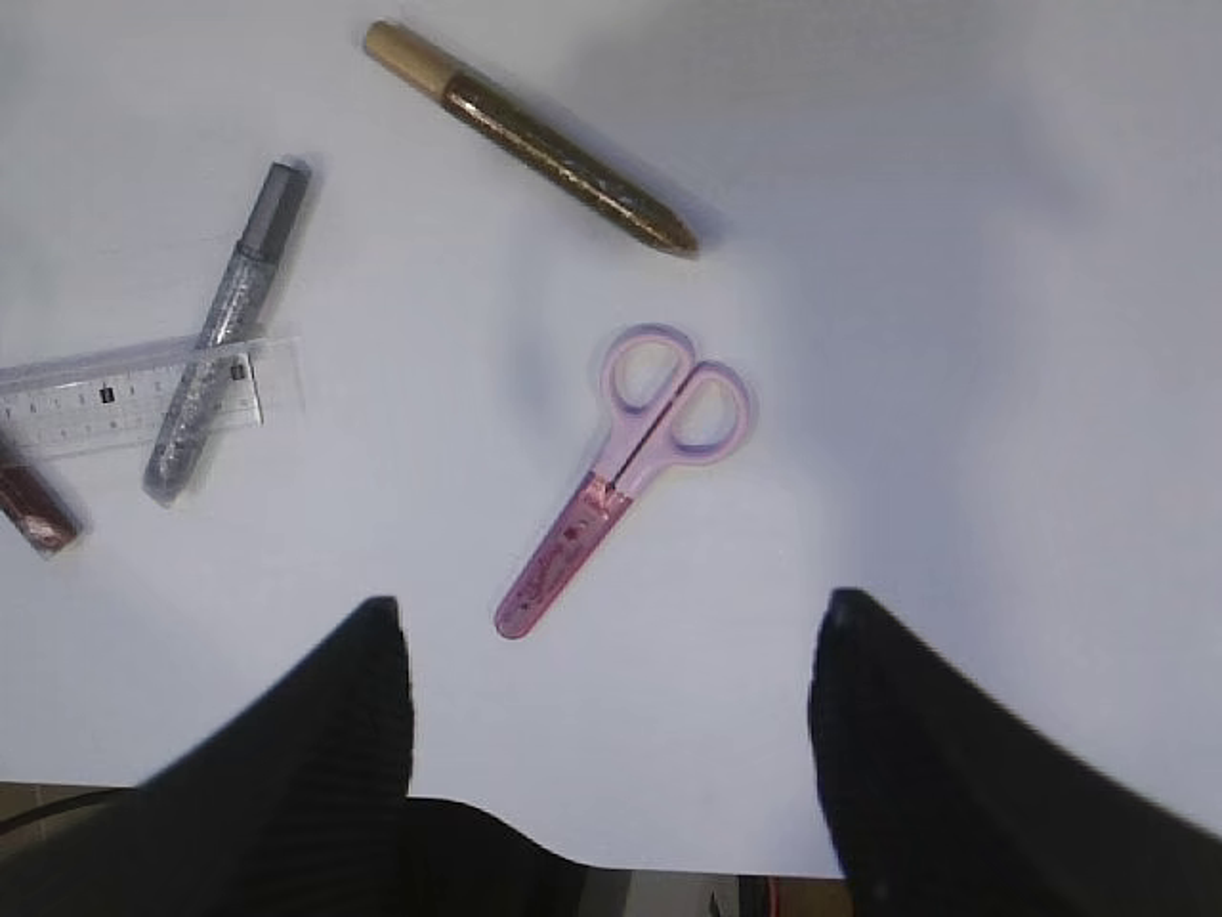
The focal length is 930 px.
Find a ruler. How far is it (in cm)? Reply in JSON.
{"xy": [73, 405], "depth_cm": 33.7}
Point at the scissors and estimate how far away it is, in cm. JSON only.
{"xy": [642, 447], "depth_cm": 31.9}
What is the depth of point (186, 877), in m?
0.063
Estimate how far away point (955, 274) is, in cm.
30.3
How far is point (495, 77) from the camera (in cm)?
31.5
